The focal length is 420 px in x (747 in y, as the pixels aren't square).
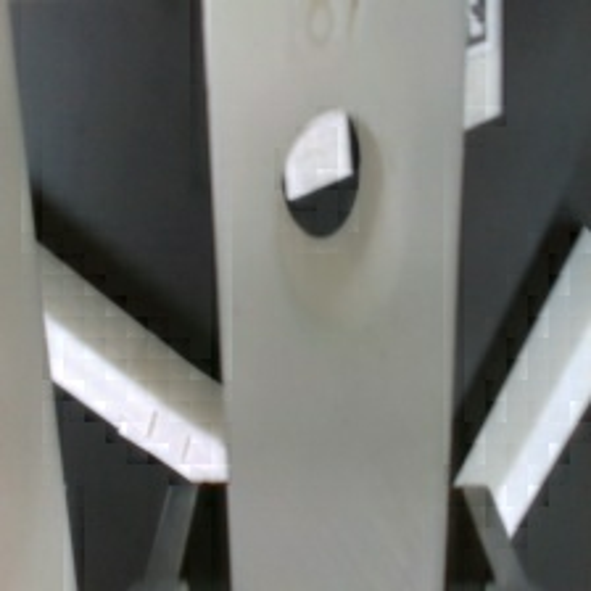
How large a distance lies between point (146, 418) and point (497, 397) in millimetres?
210

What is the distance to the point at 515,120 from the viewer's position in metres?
0.220

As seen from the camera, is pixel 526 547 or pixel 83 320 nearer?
pixel 83 320

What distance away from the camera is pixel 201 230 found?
0.233 m

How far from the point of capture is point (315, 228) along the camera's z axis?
0.762 ft

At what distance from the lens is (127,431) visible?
8.98 inches

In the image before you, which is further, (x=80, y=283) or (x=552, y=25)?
(x=80, y=283)

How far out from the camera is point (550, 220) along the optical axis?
0.769 feet

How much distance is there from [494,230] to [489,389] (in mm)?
60

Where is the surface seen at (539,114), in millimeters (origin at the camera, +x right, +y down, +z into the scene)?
(126, -52, 220)

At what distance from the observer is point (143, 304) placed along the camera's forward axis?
0.797 feet

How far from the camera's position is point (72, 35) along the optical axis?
0.207 m

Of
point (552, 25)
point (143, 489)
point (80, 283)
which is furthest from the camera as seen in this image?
point (143, 489)

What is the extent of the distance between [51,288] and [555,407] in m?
0.275

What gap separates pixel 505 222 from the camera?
0.235 metres

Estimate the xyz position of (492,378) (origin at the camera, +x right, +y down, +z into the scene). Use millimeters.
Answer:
(119, 31, 260)

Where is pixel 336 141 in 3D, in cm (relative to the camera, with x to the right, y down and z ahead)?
(1.7, -3.8, 18.9)

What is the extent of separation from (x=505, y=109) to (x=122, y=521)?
27.6 cm

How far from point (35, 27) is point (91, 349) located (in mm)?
94

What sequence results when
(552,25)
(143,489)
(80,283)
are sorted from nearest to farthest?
(552,25), (80,283), (143,489)

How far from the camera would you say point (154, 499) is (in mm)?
281

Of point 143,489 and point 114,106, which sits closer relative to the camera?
point 114,106
